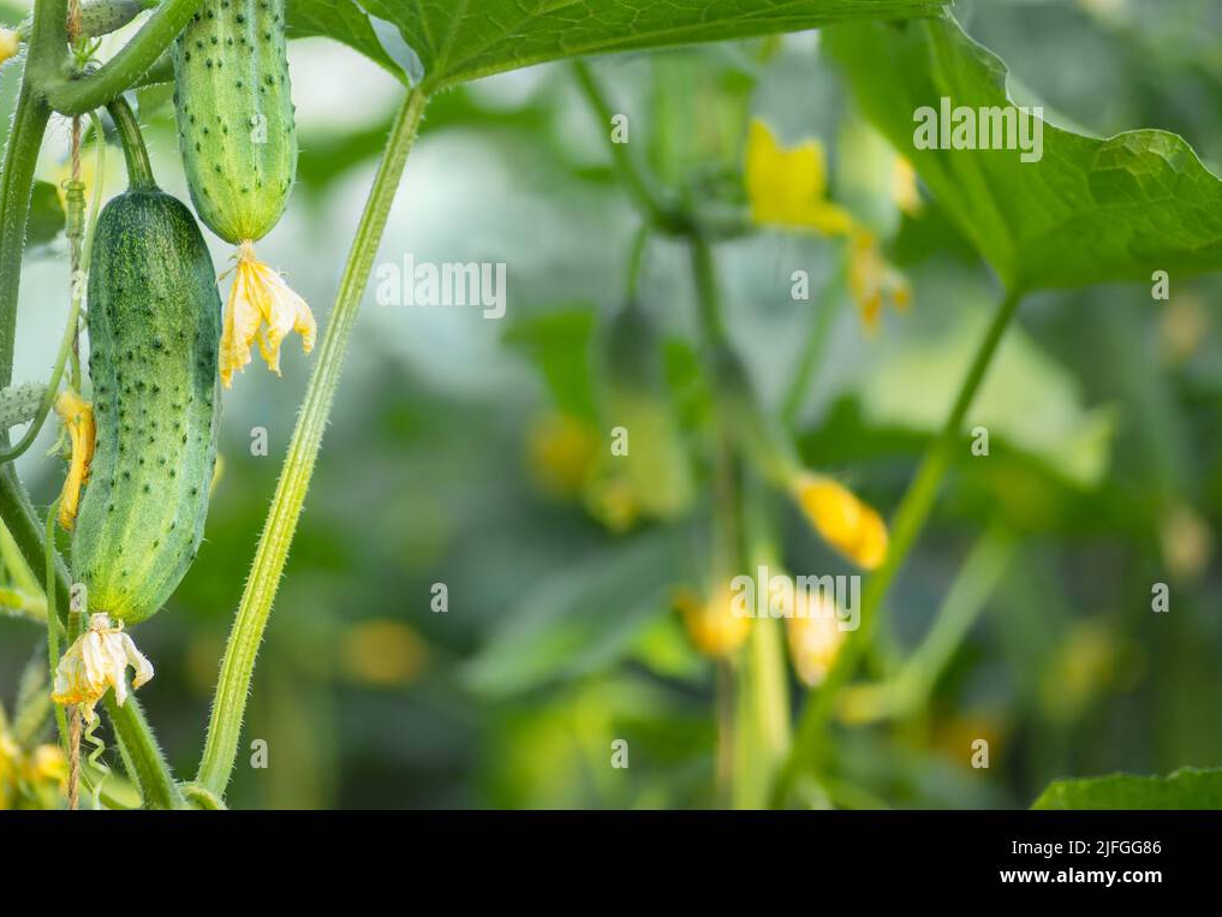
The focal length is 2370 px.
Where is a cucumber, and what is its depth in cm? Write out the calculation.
Pixel: (148, 405)
Opposite edges: (135, 620), (158, 189)
Span in pixels = sqrt((158 - 135)^2 + (620 - 189)^2) = 432 px
Physical span ≈ 10.0 cm
Depth = focal length * physical span / span in pixels = 2370 * 10.0 / 432 = 54.9 cm
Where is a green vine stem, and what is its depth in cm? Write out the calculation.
Pixel: (304, 456)
Opposite edges: (204, 781), (416, 87)
Span in pixels = sqrt((416 - 204)^2 + (781 - 87)^2) = 726 px
Physical span ≈ 17.3 cm
Depth = focal length * physical span / span in pixels = 2370 * 17.3 / 726 = 56.5 cm
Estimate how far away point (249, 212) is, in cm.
54.6
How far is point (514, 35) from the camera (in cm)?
62.3
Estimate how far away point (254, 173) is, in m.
0.54
